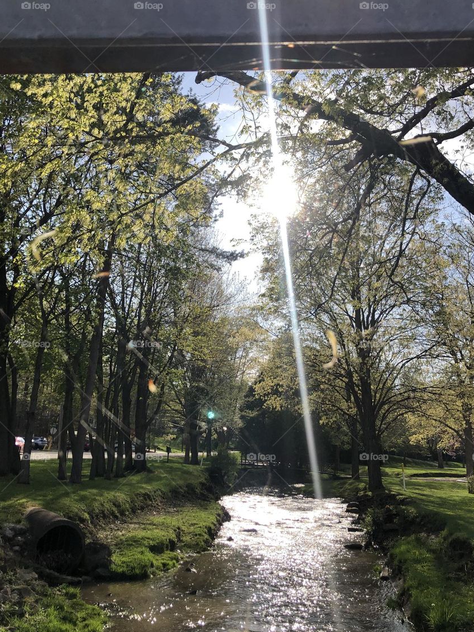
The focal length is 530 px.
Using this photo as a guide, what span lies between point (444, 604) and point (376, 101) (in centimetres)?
834

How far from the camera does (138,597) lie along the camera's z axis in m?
11.0

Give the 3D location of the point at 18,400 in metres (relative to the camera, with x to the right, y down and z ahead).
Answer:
(-21.26, 8.25, 52.26)

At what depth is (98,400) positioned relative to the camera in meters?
26.6

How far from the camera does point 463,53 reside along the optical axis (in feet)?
14.3

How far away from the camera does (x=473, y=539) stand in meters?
11.8

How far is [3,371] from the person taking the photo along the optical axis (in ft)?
65.9

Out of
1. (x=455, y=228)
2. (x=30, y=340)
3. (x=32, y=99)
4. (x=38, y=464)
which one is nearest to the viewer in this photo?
(x=32, y=99)

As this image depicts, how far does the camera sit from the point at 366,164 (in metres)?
9.48

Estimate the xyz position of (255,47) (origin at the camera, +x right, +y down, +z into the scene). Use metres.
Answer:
(0.15, -2.21, 4.32)

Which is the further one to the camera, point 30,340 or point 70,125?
point 30,340

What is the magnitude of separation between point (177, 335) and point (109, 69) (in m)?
21.9

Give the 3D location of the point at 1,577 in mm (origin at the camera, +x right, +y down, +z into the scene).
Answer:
(-4223, 4703, 9669)

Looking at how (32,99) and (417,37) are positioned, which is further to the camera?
(32,99)

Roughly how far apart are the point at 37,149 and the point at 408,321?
19639 mm

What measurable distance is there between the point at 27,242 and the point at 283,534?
1339 cm

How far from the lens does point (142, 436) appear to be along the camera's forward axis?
94.1ft

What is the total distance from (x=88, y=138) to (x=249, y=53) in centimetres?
560

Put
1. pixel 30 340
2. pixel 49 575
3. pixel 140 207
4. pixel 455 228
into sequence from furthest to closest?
pixel 455 228 > pixel 30 340 > pixel 49 575 > pixel 140 207

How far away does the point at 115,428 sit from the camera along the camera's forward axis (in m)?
29.6

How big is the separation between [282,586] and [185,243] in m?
11.5

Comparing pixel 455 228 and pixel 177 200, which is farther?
pixel 455 228

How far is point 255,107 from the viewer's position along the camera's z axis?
8045mm
